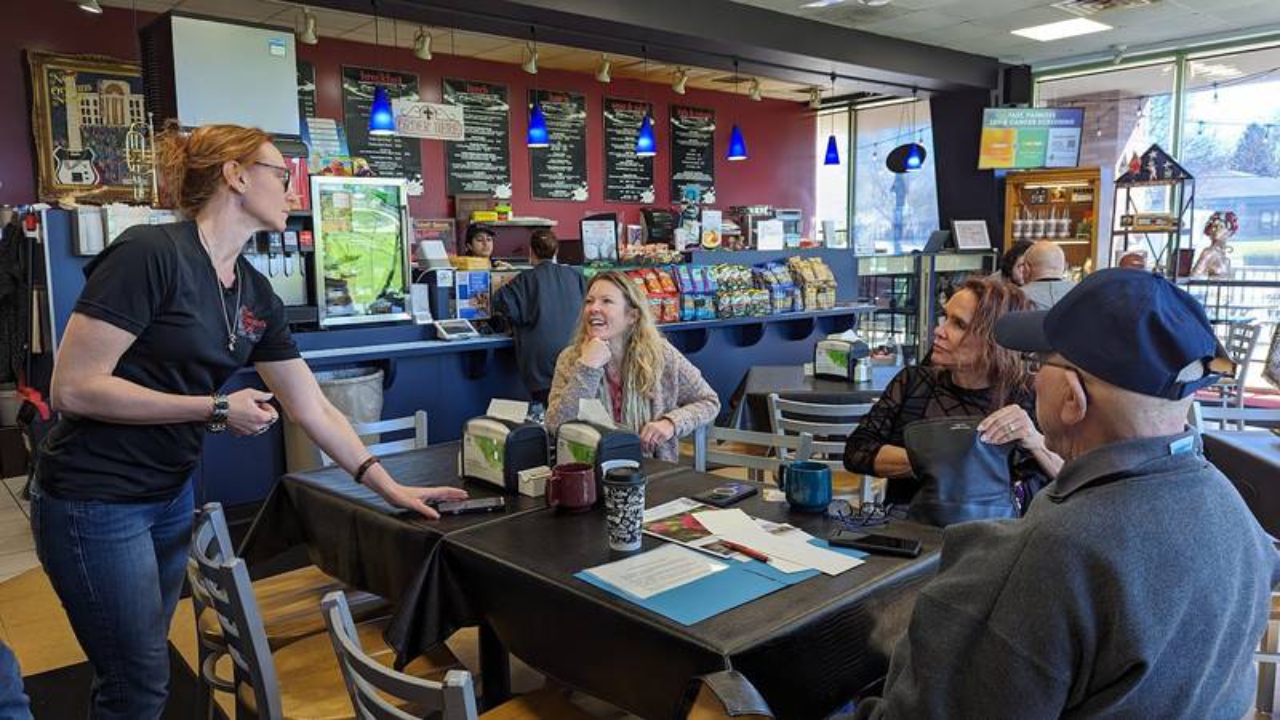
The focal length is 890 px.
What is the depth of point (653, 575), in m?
1.677
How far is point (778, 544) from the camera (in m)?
1.826
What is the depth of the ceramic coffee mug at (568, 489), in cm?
206.8
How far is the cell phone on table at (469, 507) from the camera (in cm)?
211.2
